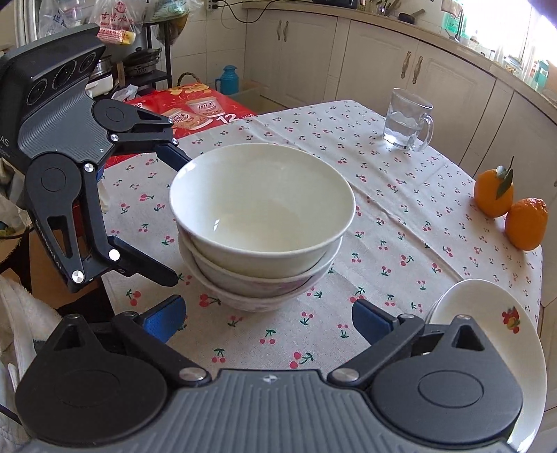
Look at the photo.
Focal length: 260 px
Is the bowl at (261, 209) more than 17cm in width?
nope
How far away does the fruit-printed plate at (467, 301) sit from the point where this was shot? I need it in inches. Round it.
7in, roughly.
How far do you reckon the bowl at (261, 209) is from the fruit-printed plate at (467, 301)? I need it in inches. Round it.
approx 8in
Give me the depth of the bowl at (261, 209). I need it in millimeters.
Roughly 178mm.
